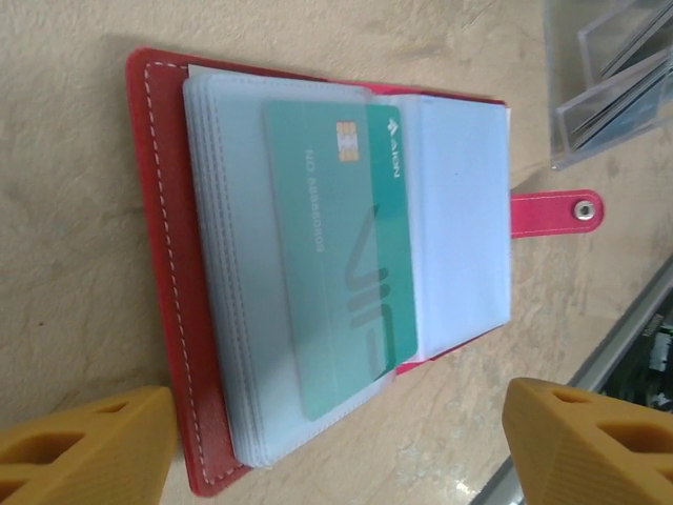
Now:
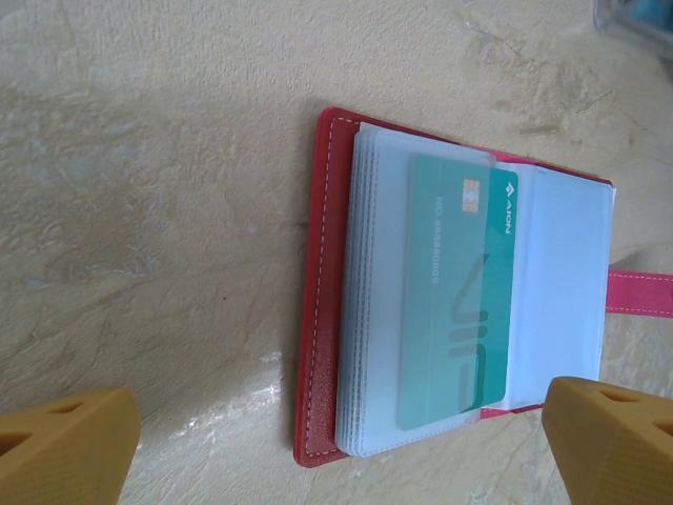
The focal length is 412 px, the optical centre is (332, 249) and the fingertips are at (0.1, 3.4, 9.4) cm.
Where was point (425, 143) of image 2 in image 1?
[279, 85]
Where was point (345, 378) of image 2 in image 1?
[232, 388]
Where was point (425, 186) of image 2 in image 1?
[287, 139]
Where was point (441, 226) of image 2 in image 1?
[316, 185]
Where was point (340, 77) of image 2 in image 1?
[148, 9]
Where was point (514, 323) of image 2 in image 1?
[419, 273]
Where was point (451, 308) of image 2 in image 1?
[345, 275]
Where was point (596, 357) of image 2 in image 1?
[507, 286]
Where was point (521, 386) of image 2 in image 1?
[435, 334]
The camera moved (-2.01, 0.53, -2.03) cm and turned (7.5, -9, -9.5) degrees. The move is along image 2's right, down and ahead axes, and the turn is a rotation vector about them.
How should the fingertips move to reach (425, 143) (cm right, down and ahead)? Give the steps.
Match in image 1: (279, 85)
Lens distortion: small
Corrected for the turn = (279, 85) rotated by (-7.5, 9, 9.5) degrees = (367, 144)
Parallax in x = 367 - 425 = -58 px
Pixels from centre = 367 - 332 = 35 px
Depth = (focal length * move right - pixels from centre * move ahead) / parallax = (412 * (-2.01) - 35 * (-2.03)) / (-58) = (-828.12 - (-71.05)) / (-58) = -757.07 / (-58) = 13.1 cm
Right of the camera = (x - centre x) * depth / focal length = (425 - 332) * 13.1 / 412 = 3.0 cm
Down from the camera = (y - centre y) * depth / focal length = (143 - 249) * 13.1 / 412 = -3.4 cm
From the fingertips = (right, down, depth) - fingertips = (3.0, -3.4, 13.1) - (0.1, 3.4, 9.4) = (2.9, -6.8, 3.7) cm
Between the fingers? no
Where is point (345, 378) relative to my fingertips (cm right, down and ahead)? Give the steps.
Match in image 1: (232, 388)
Lens distortion: small
Corrected for the turn = (232, 388) rotated by (-7.5, 9, 9.5) degrees = (269, 432)
Parallax in x = 269 - 345 = -76 px
Pixels from centre = 269 - 332 = -63 px
Depth = (focal length * move right - pixels from centre * move ahead) / parallax = (412 * (-2.01) - (-63) * (-2.03)) / (-76) = (-828.12 - 127.89) / (-76) = -956.01 / (-76) = 12.6 cm
Right of the camera = (x - centre x) * depth / focal length = (345 - 332) * 12.6 / 412 = 0.4 cm
Down from the camera = (y - centre y) * depth / focal length = (378 - 249) * 12.6 / 412 = 3.9 cm
From the fingertips = (right, down, depth) - fingertips = (0.4, 3.9, 12.6) - (0.1, 3.4, 9.4) = (0.3, 0.5, 3.2) cm
Between the fingers? no
